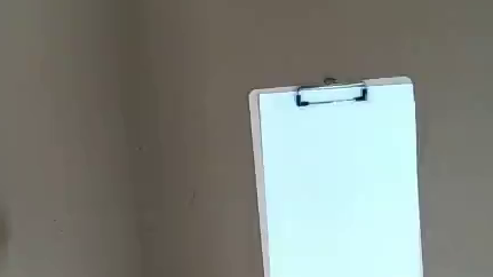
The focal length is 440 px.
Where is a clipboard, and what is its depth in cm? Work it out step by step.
Location: (335, 144)
Edge pixels: (257, 200), (418, 186)
Apparent size = sqrt((418 - 257)**2 + (200 - 186)**2) = 162 px
Actual size ~ 22.5 cm
Depth = focal length * actual size / apparent size = 440 * 22.5 / 162 = 61.1 cm
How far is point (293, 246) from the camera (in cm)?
61.9
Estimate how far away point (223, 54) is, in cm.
60.3
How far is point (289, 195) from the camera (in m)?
0.615
